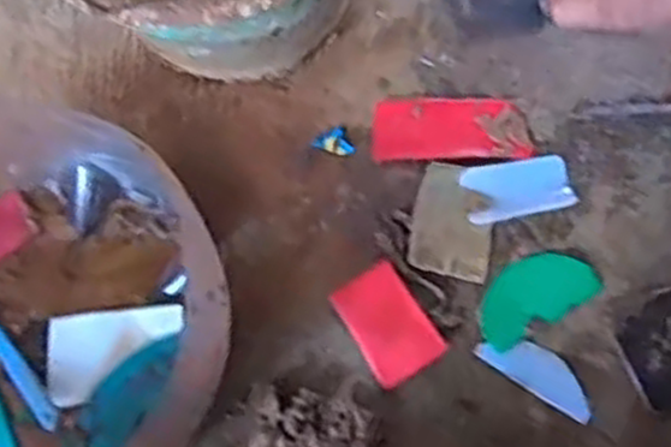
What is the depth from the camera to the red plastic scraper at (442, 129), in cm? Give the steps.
Opposite edges: (370, 131), (529, 129)
Actual size parallel to the image plane ≈ 11.3 cm
Apparent size = √((529 - 370)² + (131 - 129)²) = 159 px
Focal length ≈ 920 px
Distance from the camera = focal length × actual size / apparent size = 920 × 11.3 / 159 = 65.4 cm
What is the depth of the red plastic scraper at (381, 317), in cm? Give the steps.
Opposite edges: (354, 278), (417, 373)
Actual size parallel to the image plane ≈ 7.4 cm
Apparent size = √((417 - 354)² + (373 - 278)²) = 114 px
Distance from the camera = focal length × actual size / apparent size = 920 × 7.4 / 114 = 59.7 cm
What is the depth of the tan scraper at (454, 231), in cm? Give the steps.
Opposite edges: (451, 164), (451, 279)
Actual size parallel to the image plane ≈ 7.8 cm
Apparent size = 279 - 164 = 115 px
Distance from the camera = focal length × actual size / apparent size = 920 × 7.8 / 115 = 62.4 cm
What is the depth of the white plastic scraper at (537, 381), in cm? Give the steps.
Opposite edges: (477, 344), (591, 419)
Actual size parallel to the image plane ≈ 8.6 cm
Apparent size = √((591 - 477)² + (419 - 344)²) = 136 px
Distance from the camera = focal length × actual size / apparent size = 920 × 8.6 / 136 = 58.2 cm
